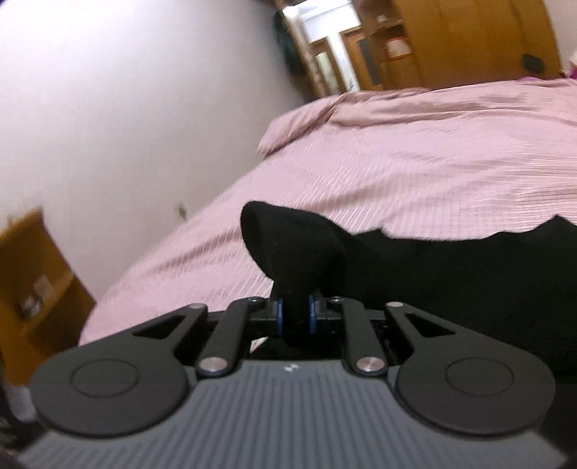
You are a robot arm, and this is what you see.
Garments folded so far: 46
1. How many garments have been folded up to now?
So far, 46 garments have been folded.
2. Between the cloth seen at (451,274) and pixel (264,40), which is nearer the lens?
the cloth seen at (451,274)
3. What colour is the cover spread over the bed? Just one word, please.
Pink
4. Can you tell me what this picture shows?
A gripper is holding up part of a dark piece of fabric that lies on a bed with a pale pink cover, with a white wall and wooden furniture in the background.
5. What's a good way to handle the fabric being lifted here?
Pinch a fold and lift gently.
